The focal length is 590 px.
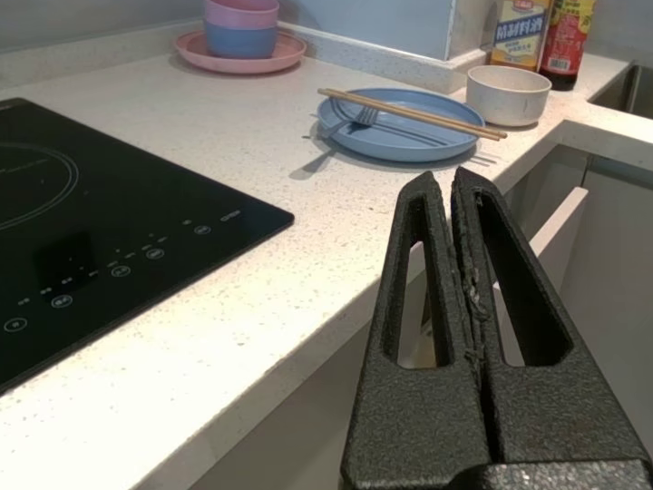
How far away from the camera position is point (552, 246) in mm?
687

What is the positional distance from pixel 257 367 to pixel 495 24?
790 mm

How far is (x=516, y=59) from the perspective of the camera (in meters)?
0.90

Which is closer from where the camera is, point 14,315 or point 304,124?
point 14,315

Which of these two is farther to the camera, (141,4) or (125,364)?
(141,4)

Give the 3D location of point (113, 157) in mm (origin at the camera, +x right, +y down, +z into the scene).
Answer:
(-208, -86, 603)

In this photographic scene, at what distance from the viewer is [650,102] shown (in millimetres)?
1147

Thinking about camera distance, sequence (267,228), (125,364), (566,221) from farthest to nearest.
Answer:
(566,221) → (267,228) → (125,364)

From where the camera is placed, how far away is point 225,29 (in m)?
0.88

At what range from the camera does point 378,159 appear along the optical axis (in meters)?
0.65

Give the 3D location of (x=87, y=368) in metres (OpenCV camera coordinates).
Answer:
(-0.139, 0.072, 0.361)

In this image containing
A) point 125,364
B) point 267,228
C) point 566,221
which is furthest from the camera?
point 566,221

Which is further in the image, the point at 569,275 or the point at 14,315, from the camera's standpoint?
the point at 569,275

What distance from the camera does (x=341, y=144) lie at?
2.221 feet

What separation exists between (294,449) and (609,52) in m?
1.07

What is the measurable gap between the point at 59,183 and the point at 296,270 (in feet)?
0.81

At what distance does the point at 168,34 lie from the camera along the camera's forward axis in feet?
3.08

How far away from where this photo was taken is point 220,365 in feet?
1.20

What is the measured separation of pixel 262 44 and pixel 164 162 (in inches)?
15.12

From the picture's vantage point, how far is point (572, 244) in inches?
33.48

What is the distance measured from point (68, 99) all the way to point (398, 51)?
462 mm

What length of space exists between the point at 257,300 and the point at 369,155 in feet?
0.94

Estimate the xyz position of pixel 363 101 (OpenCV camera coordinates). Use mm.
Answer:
(44, -175, 714)
